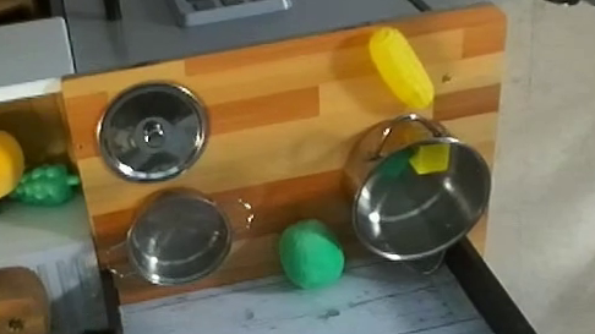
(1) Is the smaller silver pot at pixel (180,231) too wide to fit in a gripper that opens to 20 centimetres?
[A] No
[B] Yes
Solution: A
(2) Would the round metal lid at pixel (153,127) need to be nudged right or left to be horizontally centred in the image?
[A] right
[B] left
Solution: A
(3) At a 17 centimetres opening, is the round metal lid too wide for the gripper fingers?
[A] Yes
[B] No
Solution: B
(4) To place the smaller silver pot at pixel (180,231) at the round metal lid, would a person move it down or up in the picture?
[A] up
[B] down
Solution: A
